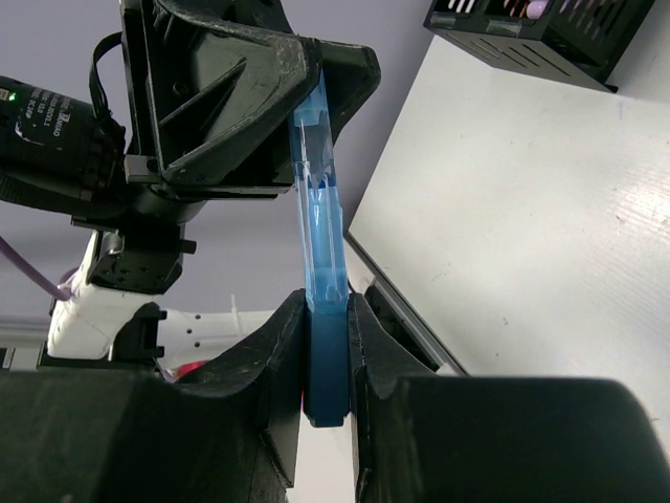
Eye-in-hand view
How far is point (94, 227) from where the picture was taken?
about 26.0 cm

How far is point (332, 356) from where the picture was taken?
about 11.8 cm

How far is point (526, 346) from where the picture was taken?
about 44.7 cm

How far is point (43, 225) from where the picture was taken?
about 63.0 cm

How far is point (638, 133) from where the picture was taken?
about 38.6 cm

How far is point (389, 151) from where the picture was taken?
about 73.5 cm

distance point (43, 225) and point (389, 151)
about 57.6 cm

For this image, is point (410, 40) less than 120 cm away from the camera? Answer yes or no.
yes

